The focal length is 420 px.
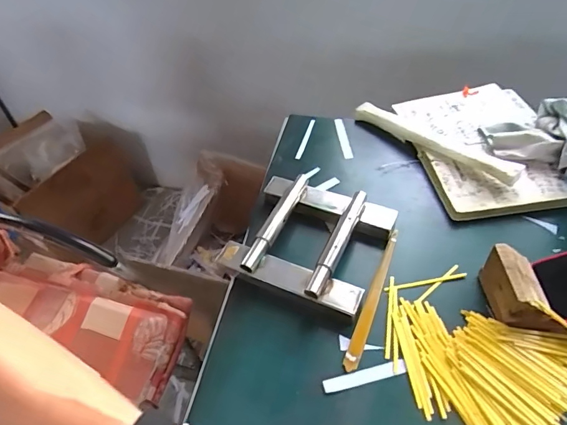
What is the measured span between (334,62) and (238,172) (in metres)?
0.56

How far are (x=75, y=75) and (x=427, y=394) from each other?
5.147ft

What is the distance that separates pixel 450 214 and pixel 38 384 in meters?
0.53

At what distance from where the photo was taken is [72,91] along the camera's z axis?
5.024 feet

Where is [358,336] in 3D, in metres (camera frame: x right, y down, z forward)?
(0.089, 0.148, 0.496)

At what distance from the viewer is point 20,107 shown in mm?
1502

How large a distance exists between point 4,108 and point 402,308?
1.56m

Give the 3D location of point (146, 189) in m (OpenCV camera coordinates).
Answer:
(-0.510, -0.087, 1.547)

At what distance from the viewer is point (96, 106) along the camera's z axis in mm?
1530

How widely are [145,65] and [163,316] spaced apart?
3.437ft

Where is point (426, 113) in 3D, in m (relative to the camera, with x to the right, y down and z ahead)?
(0.258, -0.178, 0.750)

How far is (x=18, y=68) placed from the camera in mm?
1477

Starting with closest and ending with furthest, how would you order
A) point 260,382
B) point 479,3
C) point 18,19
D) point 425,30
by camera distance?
1. point 260,382
2. point 479,3
3. point 425,30
4. point 18,19

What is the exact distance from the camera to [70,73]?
4.968 ft

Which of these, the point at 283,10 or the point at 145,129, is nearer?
the point at 283,10

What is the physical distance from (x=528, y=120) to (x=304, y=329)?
51.5 cm

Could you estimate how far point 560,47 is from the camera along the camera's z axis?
110.4cm

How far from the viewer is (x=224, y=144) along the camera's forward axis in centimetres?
143.6

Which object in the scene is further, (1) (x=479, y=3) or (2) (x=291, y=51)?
(2) (x=291, y=51)

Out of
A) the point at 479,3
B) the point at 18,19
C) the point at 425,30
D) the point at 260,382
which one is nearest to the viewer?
the point at 260,382

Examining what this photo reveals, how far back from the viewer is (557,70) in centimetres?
116.3

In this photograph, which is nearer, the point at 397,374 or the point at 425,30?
the point at 397,374

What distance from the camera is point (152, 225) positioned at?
156.0cm
